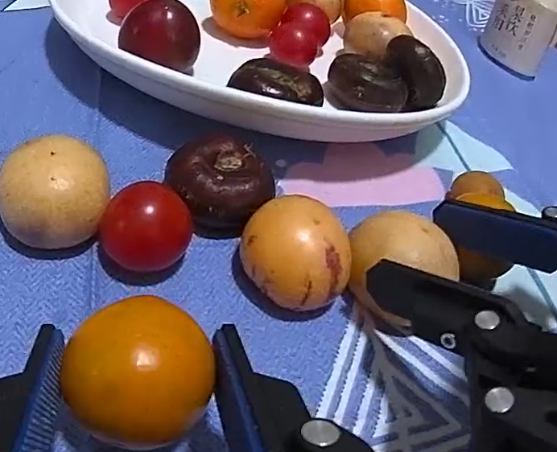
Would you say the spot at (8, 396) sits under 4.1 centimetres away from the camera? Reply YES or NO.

NO

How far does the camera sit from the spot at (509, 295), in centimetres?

The spot at (509, 295) sits about 21.0 centimetres away.

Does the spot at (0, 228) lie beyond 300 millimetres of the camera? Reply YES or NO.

NO

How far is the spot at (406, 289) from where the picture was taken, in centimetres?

15.1 centimetres from the camera.

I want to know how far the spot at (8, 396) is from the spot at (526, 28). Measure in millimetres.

454 millimetres or so.

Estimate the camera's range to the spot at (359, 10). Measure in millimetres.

303 millimetres, roughly.

